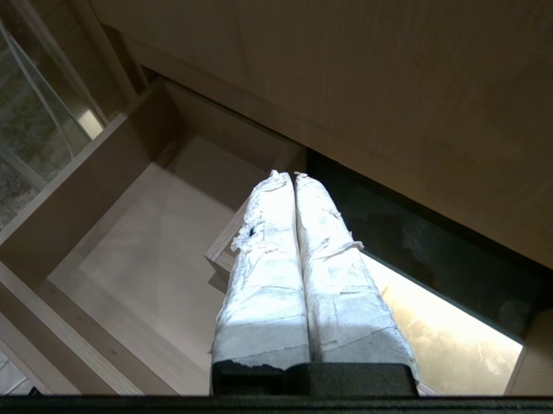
### So which is further, pixel (522, 176) or the drawer near (143, 253)?
the drawer near (143, 253)

### So which is further, the boxed rectangular cutout near (443, 339) or pixel (537, 64)?
the boxed rectangular cutout near (443, 339)

### So which is further, pixel (14, 58) or pixel (544, 108)?
pixel (14, 58)

### So which is further, pixel (156, 124) or pixel (258, 87)?
pixel (156, 124)

### Measure how far pixel (156, 124) and the drawer near (143, 253) are from each other. I need it in metres.
0.210 metres

### how far away is pixel (3, 61) from the camera in this shot
I need it in metres.
0.484 metres

### distance from pixel (537, 64) to the boxed rectangular cutout near (443, 339)? I need it in metres.
0.397 metres

